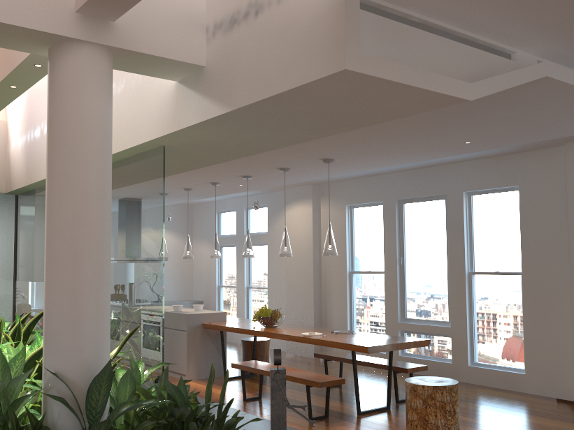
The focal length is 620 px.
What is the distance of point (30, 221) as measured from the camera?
6.52 m

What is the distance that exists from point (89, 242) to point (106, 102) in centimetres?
73

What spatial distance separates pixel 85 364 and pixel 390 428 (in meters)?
3.33

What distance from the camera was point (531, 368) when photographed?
698 cm

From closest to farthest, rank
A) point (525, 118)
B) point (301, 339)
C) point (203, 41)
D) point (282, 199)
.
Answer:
1. point (203, 41)
2. point (525, 118)
3. point (301, 339)
4. point (282, 199)

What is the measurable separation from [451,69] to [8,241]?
5482 millimetres

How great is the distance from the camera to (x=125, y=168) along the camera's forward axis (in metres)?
4.67

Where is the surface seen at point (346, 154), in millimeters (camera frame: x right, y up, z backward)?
(582, 594, -6132)

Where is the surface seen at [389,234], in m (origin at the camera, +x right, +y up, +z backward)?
(1.41, -0.27, -8.68)

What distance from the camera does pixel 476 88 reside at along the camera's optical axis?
321cm

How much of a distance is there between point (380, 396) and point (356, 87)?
476 centimetres

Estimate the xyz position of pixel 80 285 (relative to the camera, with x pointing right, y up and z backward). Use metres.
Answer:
(-1.01, -0.35, -2.99)

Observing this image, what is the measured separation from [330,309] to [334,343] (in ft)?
11.7

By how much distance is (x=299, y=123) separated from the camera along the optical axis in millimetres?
3627

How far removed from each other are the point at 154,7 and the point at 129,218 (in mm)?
1755

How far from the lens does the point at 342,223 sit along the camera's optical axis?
9.42 metres

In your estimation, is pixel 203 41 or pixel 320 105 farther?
pixel 203 41

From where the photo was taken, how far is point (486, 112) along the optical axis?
4.51 m

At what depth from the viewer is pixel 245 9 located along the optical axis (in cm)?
323

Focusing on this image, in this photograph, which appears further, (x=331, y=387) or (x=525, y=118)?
(x=331, y=387)

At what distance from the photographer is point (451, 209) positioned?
789cm

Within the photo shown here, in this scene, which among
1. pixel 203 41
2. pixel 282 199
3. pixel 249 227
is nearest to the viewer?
pixel 203 41

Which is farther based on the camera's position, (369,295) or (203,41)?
(369,295)
